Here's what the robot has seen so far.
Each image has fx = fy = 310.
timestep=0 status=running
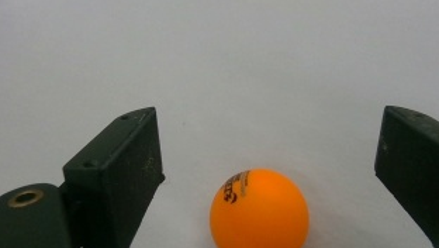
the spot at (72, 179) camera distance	7 centimeters
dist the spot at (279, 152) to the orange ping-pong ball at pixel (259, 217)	6 centimeters
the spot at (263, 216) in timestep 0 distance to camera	11 centimeters
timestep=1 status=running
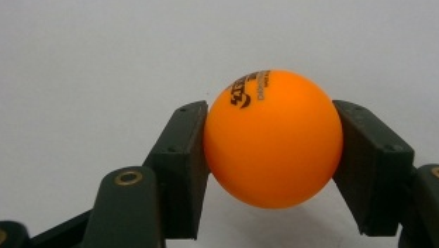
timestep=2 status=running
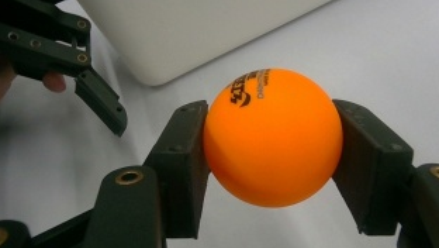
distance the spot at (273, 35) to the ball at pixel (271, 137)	20 centimeters
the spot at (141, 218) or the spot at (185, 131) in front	The spot at (141, 218)
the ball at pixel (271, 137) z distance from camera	8 centimeters
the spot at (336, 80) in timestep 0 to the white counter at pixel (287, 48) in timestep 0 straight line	4 centimeters
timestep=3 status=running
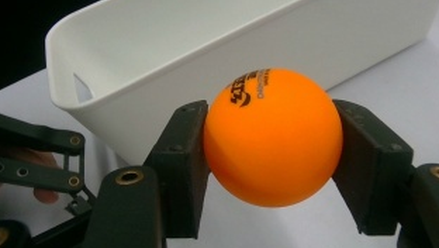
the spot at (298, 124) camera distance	8 centimeters
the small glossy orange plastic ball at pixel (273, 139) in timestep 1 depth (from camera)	8 centimeters
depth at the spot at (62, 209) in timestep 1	15 centimeters
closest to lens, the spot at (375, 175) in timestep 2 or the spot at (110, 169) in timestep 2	The spot at (375, 175) in timestep 2
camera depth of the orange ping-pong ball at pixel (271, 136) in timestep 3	8 centimeters
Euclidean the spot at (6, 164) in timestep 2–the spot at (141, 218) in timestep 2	24 centimeters
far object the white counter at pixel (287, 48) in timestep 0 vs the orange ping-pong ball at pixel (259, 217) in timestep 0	The white counter
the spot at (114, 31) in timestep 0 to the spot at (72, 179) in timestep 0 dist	21 centimeters
